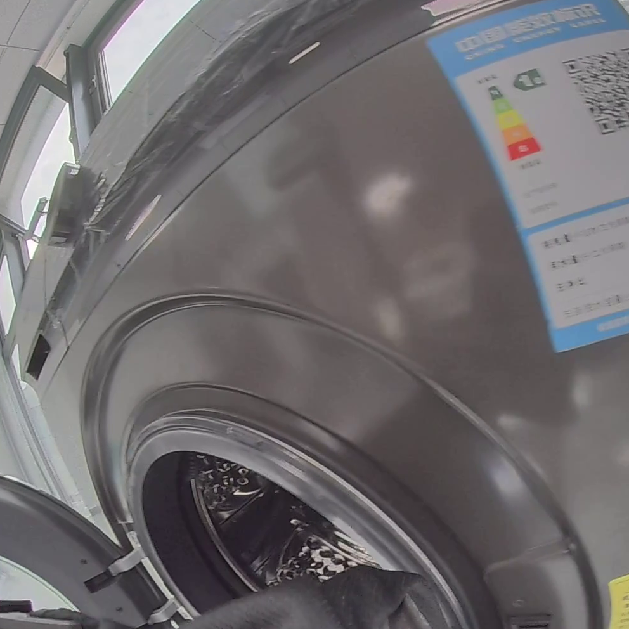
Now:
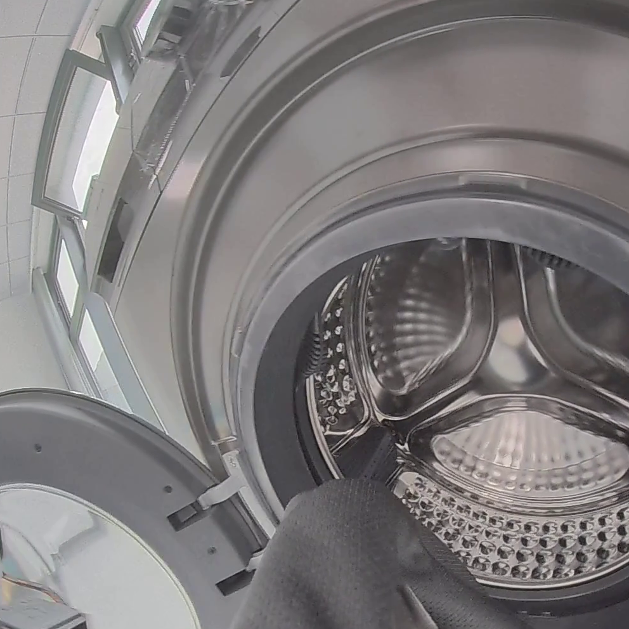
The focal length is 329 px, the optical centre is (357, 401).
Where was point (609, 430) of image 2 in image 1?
hidden
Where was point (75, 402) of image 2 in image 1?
[12, 487]
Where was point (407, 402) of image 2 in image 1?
hidden
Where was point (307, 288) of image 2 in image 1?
[165, 455]
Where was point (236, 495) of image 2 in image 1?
[139, 564]
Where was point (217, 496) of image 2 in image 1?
[123, 566]
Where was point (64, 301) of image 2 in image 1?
[1, 318]
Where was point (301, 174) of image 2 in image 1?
[155, 378]
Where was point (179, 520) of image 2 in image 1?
[93, 584]
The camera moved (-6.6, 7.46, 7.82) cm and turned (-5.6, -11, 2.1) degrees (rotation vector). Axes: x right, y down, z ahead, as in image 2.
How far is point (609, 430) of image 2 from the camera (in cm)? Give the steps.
Same point in image 1: hidden, so can't triangulate
Depth by eye ≈ 35.5 cm
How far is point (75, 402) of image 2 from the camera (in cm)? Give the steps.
Same point in image 1: (12, 487)
Lens distortion: too large to triangulate
Depth by eye ≈ 23.8 cm
